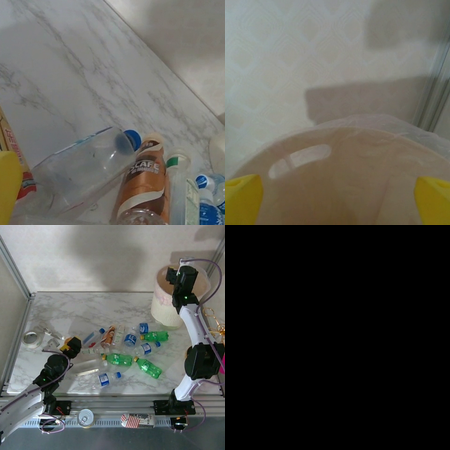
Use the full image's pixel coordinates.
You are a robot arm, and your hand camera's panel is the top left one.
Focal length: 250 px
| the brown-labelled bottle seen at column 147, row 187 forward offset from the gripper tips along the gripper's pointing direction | 118 millimetres |
